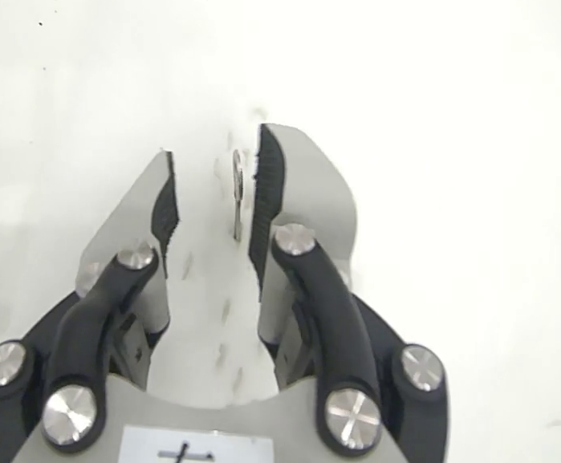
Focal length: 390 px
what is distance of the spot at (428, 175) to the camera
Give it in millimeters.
Close to 181 mm.
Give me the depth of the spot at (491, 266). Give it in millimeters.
Roughly 191 mm.
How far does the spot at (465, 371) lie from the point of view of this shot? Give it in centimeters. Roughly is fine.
Around 19 cm.
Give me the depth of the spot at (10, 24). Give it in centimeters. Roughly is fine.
It's about 12 cm away.
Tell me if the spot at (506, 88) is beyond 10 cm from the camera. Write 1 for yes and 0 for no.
1
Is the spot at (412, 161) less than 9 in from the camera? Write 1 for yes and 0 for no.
1
